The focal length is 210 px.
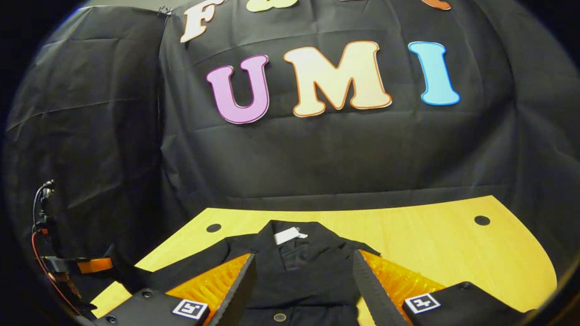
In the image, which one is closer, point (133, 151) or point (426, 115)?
point (426, 115)

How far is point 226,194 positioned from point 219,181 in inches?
3.08

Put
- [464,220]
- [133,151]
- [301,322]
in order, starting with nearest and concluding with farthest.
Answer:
[301,322]
[464,220]
[133,151]

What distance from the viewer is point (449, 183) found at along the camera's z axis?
2.198ft

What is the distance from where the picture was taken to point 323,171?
0.81 m

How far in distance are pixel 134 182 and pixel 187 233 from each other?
441 millimetres

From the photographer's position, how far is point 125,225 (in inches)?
26.38

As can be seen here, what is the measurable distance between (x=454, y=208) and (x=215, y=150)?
0.98 meters

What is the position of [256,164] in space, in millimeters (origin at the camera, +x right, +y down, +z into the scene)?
(-146, 3, 889)

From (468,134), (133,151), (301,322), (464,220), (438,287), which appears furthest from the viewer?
(133,151)

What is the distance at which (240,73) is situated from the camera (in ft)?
2.62

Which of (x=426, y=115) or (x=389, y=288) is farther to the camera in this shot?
(x=426, y=115)

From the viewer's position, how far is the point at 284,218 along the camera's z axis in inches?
25.70

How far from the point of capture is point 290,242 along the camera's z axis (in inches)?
20.26

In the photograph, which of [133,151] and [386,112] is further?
[133,151]

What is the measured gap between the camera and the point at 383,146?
2.356 feet

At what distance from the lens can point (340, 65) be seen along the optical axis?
68.2cm

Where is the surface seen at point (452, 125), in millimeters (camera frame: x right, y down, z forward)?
(612, -183, 604)

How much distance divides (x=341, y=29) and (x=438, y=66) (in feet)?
1.33

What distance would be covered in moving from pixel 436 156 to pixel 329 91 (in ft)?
1.64

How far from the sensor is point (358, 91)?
27.14 inches

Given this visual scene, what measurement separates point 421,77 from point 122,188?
1.32 m

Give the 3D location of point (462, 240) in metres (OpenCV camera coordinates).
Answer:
(0.413, 0.196, 0.333)
